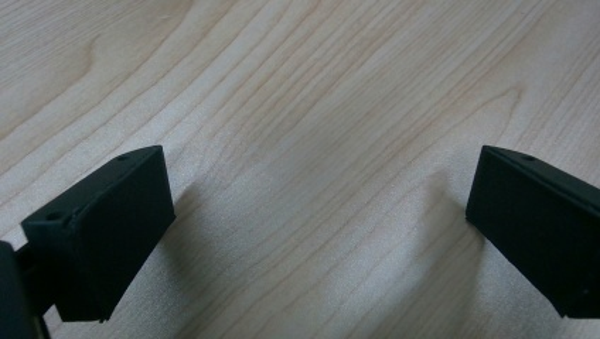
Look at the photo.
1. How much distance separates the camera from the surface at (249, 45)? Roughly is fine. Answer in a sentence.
In camera coordinates, the surface at (249, 45) has a depth of 12 centimeters.
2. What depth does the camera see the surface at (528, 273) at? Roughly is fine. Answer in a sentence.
The surface at (528, 273) appears at a camera distance of 7 centimeters.
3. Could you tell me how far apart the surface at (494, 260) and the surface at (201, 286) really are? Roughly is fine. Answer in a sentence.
Going straight from the surface at (494, 260) to the surface at (201, 286) covers 9 centimeters.
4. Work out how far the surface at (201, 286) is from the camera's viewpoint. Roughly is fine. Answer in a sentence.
The surface at (201, 286) appears at a camera distance of 9 centimeters.
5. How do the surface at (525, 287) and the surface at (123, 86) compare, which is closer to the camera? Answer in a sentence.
Between the surface at (525, 287) and the surface at (123, 86), the one closer to the camera is the surface at (525, 287).
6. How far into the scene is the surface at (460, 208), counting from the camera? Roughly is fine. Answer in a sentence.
In camera coordinates, the surface at (460, 208) has a depth of 10 centimeters.
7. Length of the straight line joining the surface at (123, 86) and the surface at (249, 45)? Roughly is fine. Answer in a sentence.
The distance of the surface at (123, 86) from the surface at (249, 45) is about 5 centimeters.
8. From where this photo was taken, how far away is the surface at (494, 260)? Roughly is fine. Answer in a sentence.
The depth of the surface at (494, 260) is 9 centimeters.
